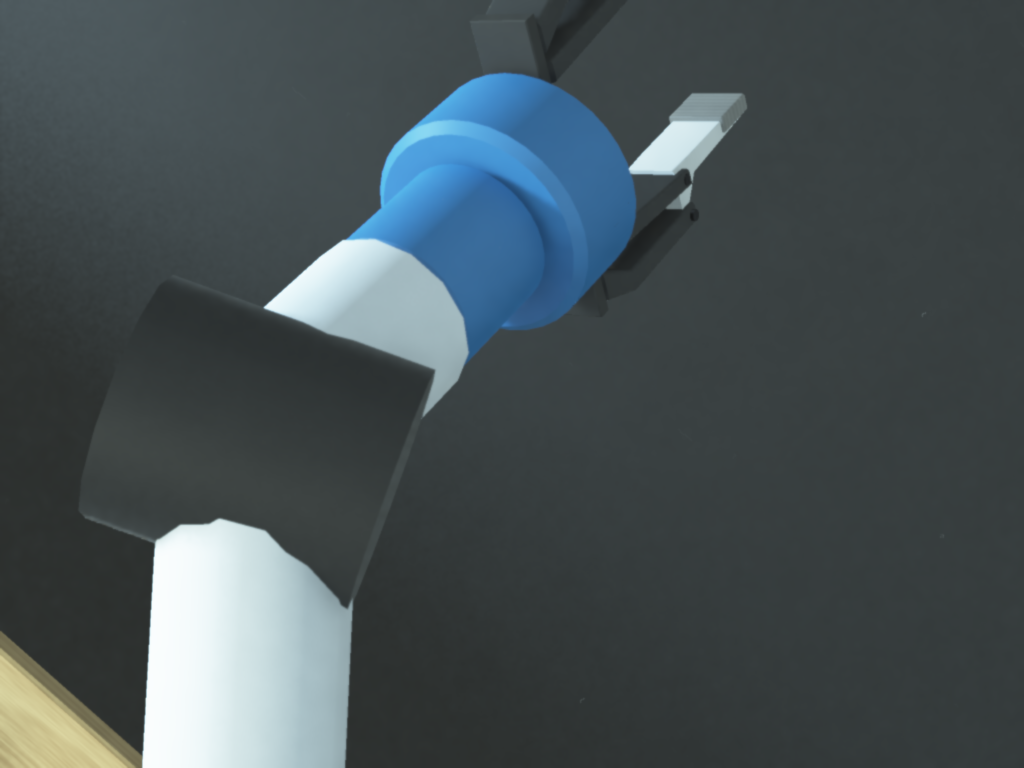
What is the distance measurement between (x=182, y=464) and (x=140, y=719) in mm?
1080

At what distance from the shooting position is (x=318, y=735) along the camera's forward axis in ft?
1.936

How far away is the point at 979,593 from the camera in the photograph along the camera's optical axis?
1.617 m

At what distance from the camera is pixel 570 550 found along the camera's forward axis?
1.617 meters

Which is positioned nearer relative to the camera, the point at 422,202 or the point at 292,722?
the point at 292,722

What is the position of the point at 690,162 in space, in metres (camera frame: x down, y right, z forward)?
(-0.083, 0.067, 0.800)

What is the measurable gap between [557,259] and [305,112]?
0.955 metres

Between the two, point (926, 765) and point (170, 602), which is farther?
point (926, 765)

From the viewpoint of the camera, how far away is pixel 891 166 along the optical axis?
1.615m

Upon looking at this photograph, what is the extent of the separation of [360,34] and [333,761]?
108.6 centimetres

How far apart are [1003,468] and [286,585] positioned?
3.667 feet

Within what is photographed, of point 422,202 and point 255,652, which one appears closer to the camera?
point 255,652

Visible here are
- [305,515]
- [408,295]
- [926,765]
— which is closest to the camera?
[305,515]

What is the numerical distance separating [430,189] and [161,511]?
0.147m

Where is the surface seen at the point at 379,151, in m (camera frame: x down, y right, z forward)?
(-0.176, -0.100, 1.615)

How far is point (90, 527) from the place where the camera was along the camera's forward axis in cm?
161.7

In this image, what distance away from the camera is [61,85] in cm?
161.5

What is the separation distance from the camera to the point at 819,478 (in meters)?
1.617

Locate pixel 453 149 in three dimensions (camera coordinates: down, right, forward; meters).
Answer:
(-0.075, -0.019, 0.687)

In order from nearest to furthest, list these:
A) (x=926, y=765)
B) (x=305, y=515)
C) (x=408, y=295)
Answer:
(x=305, y=515)
(x=408, y=295)
(x=926, y=765)

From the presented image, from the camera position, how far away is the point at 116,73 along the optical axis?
1.615 metres

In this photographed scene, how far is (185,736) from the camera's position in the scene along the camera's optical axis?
0.583 meters

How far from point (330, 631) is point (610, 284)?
0.207m
